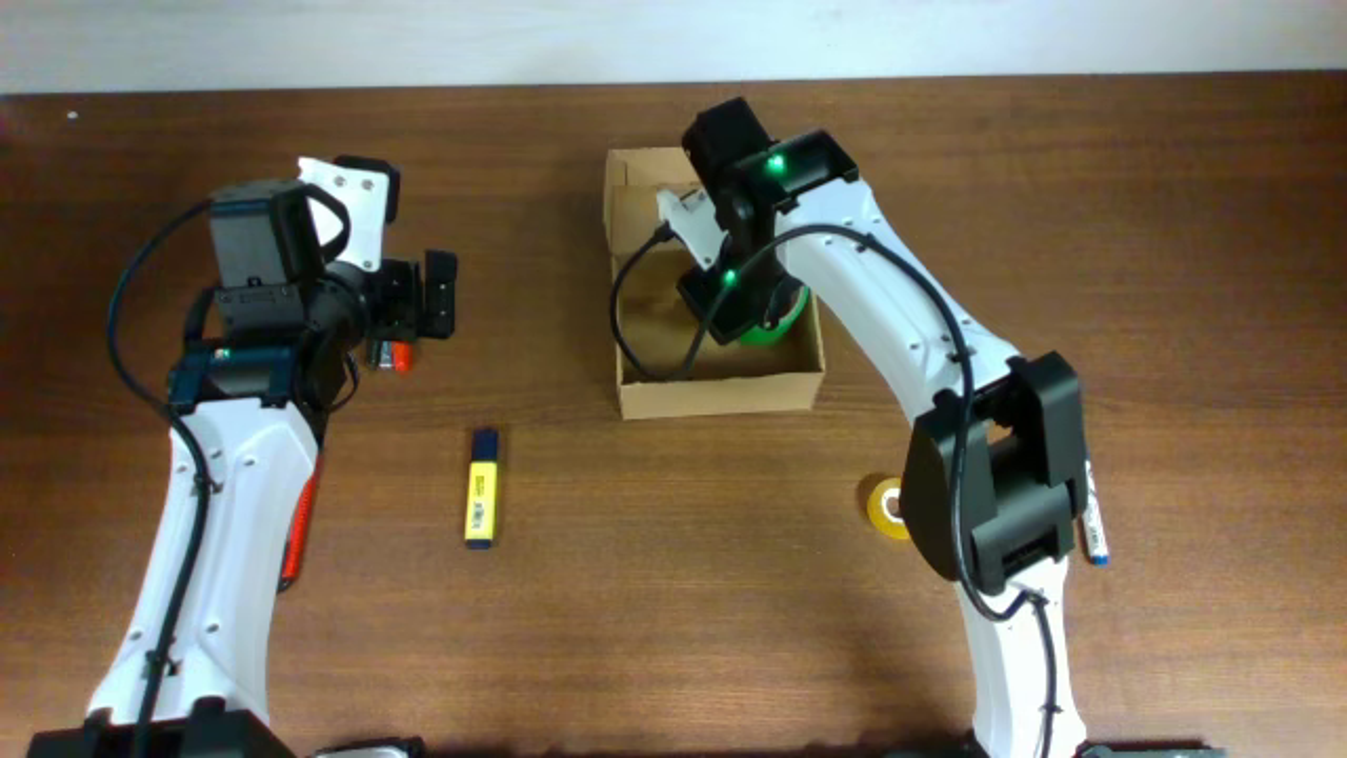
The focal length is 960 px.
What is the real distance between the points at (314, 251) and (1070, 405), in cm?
46.1
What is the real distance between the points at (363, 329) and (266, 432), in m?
0.179
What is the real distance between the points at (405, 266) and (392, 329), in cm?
5.2
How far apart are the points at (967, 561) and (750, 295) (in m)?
0.303
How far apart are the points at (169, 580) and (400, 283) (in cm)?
30.0
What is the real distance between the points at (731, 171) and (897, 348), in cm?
18.6
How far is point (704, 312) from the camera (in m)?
0.793
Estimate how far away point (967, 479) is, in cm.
52.1
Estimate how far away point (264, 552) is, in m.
0.485
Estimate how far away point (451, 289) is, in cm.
72.3
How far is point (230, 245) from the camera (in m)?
0.567
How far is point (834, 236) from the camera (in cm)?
60.1
